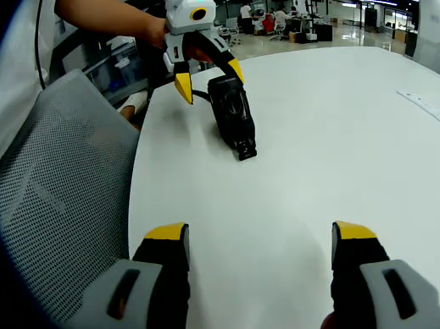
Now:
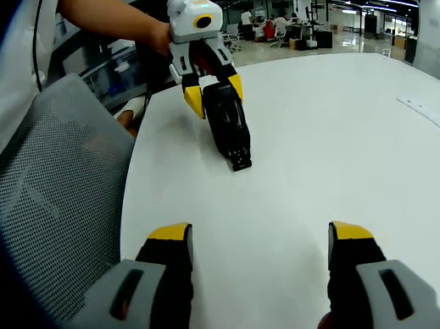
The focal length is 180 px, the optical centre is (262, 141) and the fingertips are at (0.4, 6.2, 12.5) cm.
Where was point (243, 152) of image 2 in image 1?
[248, 142]
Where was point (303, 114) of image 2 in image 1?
[305, 106]
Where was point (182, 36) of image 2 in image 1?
[179, 28]
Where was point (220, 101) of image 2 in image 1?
[225, 94]
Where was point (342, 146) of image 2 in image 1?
[344, 138]
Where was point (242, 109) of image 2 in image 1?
[246, 101]
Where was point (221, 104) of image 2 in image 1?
[227, 96]
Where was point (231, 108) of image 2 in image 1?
[236, 100]
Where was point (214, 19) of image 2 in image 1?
[208, 12]
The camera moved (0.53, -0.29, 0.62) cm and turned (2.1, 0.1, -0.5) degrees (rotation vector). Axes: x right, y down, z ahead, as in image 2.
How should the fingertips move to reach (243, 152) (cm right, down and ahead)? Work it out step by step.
Match in image 1: (248, 142)
Lens distortion: small
Corrected for the turn = (248, 142) rotated by (-2.1, -0.1, 0.5) degrees = (248, 148)
Disparity in x = 248 - 243 = 5 px, too small to triangulate
Estimated depth ~ 22.2 cm
Right of the camera = (x - centre x) * depth / focal length = (243 - 262) * 22.2 / 180 = -2.3 cm
Down from the camera = (y - centre y) * depth / focal length = (152 - 141) * 22.2 / 180 = 1.4 cm
From the fingertips = (right, down, depth) - fingertips = (-2.3, 1.4, 22.2) - (0.4, 6.2, 12.5) = (-2.7, -4.8, 9.7) cm
Between the fingers? no
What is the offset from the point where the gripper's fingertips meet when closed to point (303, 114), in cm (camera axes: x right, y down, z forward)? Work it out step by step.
Match in image 1: (305, 106)
Lens distortion: small
Corrected for the turn = (305, 106) rotated by (-2.1, -0.1, 0.5) degrees = (305, 113)
Disparity in x = 305 - 303 = 2 px, too small to triangulate
Estimated depth ~ 30.5 cm
Right of the camera ~ 7.2 cm
Down from the camera ~ -4.6 cm
From the fingertips = (right, down, depth) - fingertips = (7.2, -4.6, 30.5) - (0.4, 6.2, 12.5) = (6.8, -10.8, 18.0) cm
Between the fingers? no
